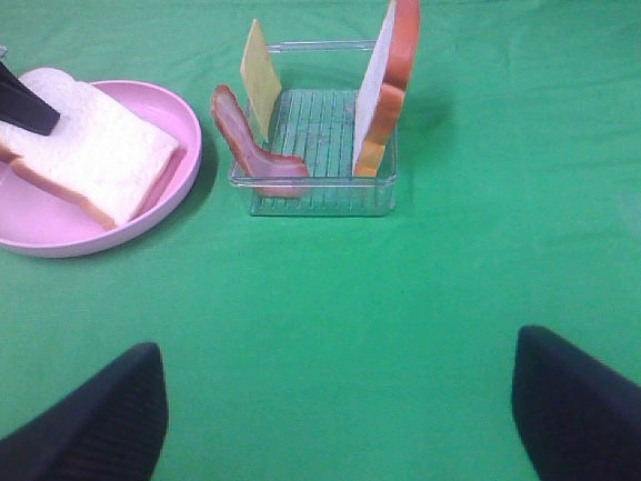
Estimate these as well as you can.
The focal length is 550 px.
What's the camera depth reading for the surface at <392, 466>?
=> Around 33.5 cm
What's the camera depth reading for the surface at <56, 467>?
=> Around 7.7 cm
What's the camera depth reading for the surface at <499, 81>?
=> Around 55.5 cm
